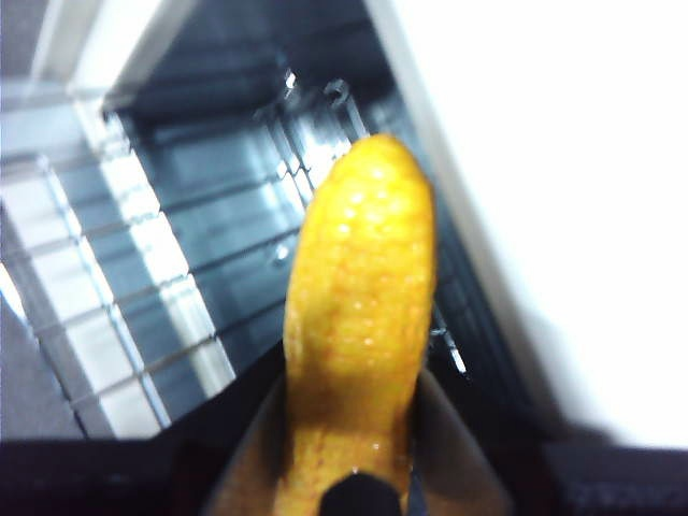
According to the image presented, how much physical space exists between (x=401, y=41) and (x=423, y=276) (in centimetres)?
4.5

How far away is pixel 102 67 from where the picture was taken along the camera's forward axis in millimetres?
173

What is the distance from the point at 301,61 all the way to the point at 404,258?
138 millimetres

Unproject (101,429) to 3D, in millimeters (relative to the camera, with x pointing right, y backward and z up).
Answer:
(-105, -205, -73)

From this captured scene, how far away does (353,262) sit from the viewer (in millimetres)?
96

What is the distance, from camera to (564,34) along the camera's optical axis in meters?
0.076

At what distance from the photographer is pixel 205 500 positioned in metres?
0.068

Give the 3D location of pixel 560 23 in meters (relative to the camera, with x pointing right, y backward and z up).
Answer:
(0.032, -0.076, 0.036)

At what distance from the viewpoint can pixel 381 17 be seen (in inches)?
3.33

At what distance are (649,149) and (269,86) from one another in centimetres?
17.4

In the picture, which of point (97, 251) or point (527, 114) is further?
point (97, 251)

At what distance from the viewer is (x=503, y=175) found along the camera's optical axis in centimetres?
8.3

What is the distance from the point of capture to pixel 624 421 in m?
0.084

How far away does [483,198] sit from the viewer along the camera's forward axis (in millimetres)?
84

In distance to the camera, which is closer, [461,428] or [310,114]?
[461,428]

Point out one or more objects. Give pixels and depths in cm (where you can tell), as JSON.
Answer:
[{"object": "rack", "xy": [191, 278]}, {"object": "corn", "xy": [361, 323], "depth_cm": 9.7}]

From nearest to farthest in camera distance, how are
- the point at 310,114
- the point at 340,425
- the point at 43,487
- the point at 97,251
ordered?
the point at 43,487 → the point at 340,425 → the point at 97,251 → the point at 310,114

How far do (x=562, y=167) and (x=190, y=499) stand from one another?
7.4 centimetres
